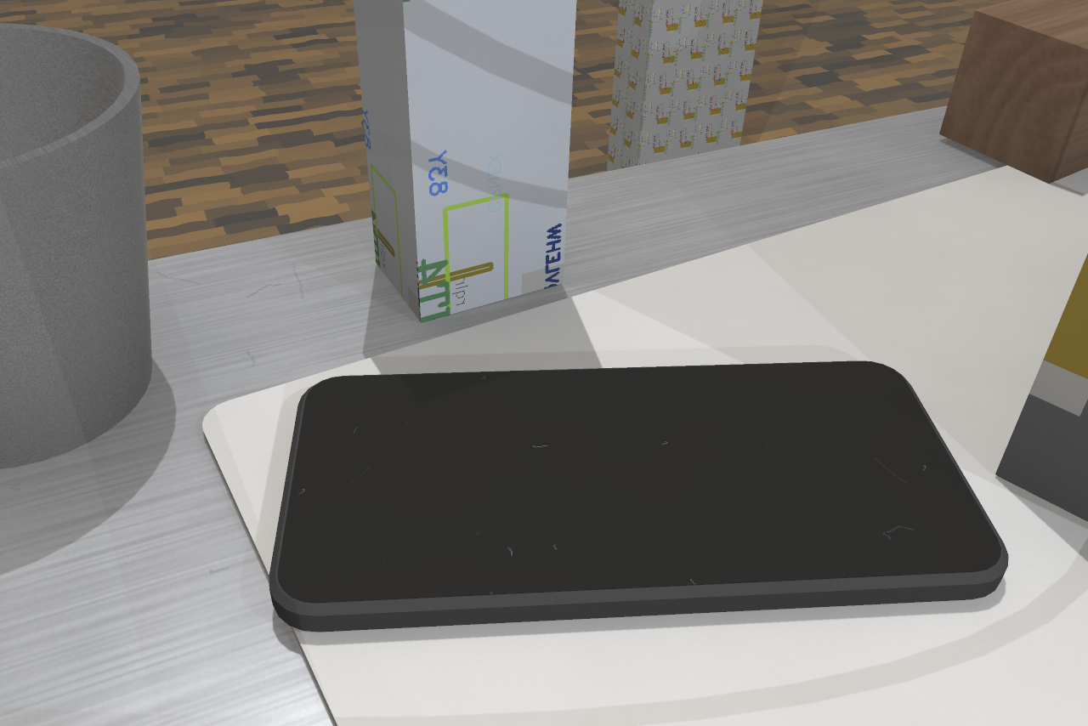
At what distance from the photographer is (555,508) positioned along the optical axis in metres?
0.22

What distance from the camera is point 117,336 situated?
0.785ft

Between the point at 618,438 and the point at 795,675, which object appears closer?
the point at 795,675

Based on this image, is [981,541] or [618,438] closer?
[981,541]

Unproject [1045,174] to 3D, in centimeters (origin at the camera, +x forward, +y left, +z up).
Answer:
(36.7, -18.3, 6.9)

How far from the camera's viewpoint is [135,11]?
3170 millimetres

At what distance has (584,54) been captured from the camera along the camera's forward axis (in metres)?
2.99

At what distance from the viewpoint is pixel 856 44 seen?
122.80 inches

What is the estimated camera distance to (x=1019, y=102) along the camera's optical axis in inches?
14.40

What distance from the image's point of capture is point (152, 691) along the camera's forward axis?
19.3cm

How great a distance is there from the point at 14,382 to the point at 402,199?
0.11 metres

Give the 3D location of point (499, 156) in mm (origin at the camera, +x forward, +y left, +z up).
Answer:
(272, 12, 56)

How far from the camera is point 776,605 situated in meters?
0.21

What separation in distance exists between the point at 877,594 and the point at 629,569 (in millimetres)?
52

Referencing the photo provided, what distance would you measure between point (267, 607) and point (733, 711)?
3.81 inches

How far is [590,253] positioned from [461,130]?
77 mm

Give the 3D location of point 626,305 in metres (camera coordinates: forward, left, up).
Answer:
(0.297, -0.024, 0.017)

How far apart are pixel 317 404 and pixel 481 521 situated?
56 mm

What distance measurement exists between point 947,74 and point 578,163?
126.8 cm

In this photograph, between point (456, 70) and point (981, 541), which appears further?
point (456, 70)

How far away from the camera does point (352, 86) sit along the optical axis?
275.3cm
